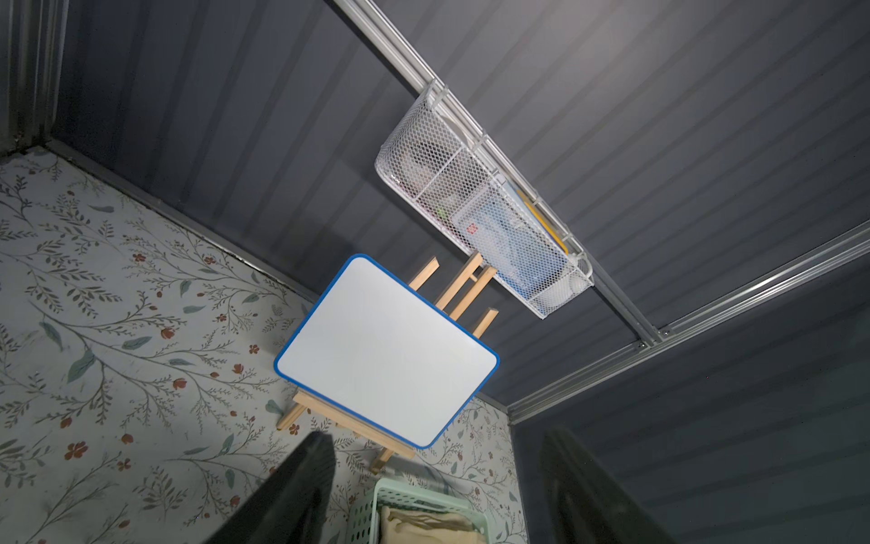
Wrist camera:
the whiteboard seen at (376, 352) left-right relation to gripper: left
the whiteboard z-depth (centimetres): 46.5
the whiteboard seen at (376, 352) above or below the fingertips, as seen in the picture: above
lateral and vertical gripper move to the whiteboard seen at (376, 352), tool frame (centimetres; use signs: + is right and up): -8.9, -22.5
